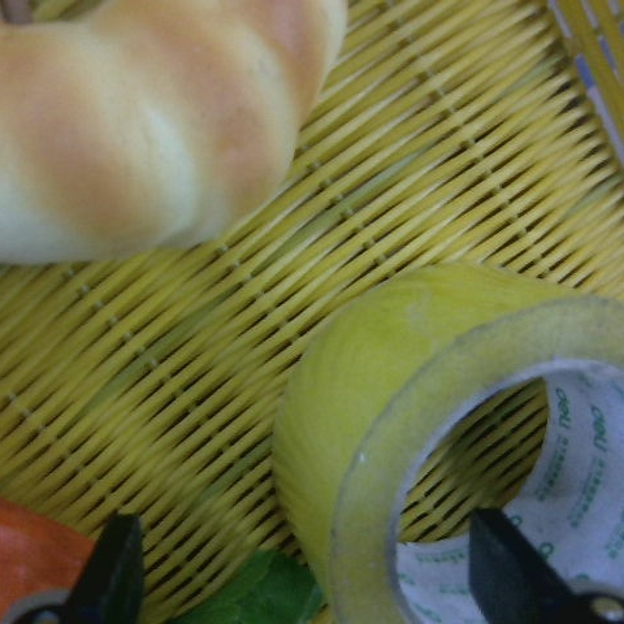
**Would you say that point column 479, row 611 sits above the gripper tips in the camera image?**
No.

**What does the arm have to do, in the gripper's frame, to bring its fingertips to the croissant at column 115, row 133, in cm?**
Measured from the fingertips in the gripper frame, the croissant at column 115, row 133 lies 3.6 centimeters left, 9.4 centimeters up and 4.7 centimeters back.

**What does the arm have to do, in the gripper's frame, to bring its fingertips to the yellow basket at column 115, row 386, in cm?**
Measured from the fingertips in the gripper frame, the yellow basket at column 115, row 386 lies 5.2 centimeters left, 3.5 centimeters up and 1.4 centimeters forward.

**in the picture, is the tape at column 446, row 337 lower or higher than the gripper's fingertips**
In the picture, the tape at column 446, row 337 appears higher than the gripper's fingertips.

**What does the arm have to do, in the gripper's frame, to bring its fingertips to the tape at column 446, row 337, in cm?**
Measured from the fingertips in the gripper frame, the tape at column 446, row 337 lies 3.1 centimeters right, 5.4 centimeters up and 1.6 centimeters back.

